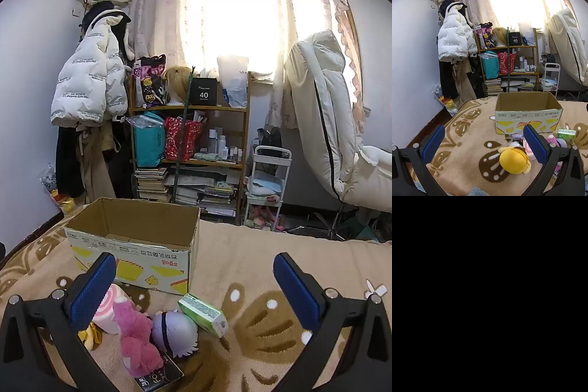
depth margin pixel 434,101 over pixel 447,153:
80.0cm
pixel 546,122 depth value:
28.0cm
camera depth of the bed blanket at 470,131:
38.4cm
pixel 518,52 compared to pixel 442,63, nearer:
pixel 442,63
